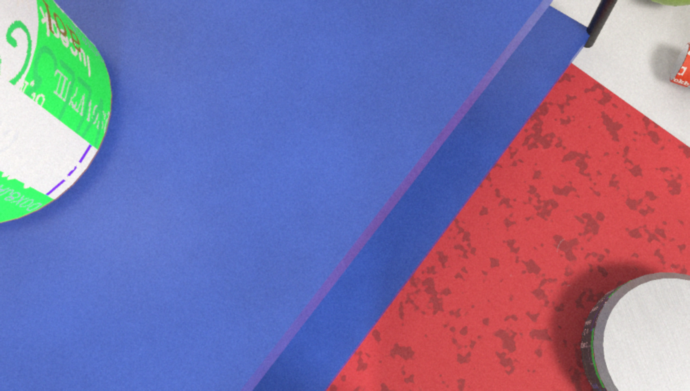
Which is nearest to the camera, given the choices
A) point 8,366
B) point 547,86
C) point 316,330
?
point 8,366

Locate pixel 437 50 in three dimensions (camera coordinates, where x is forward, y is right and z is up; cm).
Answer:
(20.7, 3.0, 4.6)

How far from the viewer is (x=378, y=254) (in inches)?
15.39

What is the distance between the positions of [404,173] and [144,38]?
0.327 ft

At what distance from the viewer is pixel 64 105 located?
0.18m

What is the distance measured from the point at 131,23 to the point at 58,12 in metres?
0.04

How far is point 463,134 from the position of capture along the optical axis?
1.337 feet

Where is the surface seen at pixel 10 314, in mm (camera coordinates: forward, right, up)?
(195, -101, -36)

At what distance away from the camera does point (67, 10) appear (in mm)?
224

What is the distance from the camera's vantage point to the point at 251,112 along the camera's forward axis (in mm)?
207

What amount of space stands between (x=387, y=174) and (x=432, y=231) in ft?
0.66

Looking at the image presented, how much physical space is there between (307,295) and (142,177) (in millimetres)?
65

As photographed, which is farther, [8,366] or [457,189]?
[457,189]

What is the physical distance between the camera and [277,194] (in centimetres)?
19.8

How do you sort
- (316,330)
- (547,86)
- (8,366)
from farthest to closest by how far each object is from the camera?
(547,86), (316,330), (8,366)

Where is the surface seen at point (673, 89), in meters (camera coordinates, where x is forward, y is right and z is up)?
(0.419, 0.212, 0.069)

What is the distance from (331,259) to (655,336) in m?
0.23

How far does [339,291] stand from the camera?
387mm

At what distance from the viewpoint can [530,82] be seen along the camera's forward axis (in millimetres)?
413

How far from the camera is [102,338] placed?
19.1 centimetres

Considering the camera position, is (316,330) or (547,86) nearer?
(316,330)

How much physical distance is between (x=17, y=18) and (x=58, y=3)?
0.246 feet

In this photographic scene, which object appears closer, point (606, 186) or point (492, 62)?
point (492, 62)
